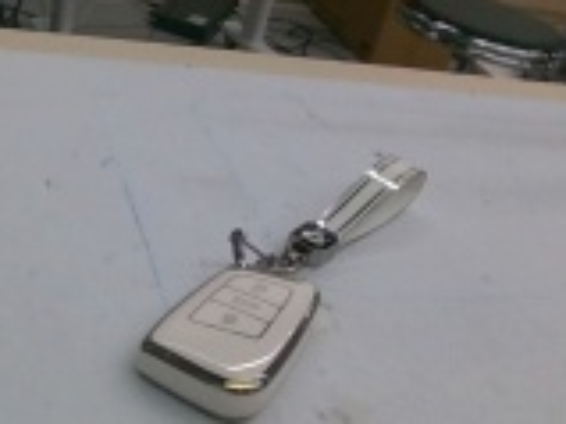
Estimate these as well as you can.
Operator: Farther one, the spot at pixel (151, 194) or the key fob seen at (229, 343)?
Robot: The spot at pixel (151, 194).
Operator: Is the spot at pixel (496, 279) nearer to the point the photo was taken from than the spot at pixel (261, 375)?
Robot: No.
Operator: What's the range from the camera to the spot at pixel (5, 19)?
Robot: 77.4in.
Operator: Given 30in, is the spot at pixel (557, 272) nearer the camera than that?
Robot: Yes.
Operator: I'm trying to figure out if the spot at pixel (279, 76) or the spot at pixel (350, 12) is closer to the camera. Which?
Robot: The spot at pixel (279, 76).
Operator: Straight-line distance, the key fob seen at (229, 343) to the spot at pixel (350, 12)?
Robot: 98.8in.
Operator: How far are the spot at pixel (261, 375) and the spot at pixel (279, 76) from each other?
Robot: 11.0in.
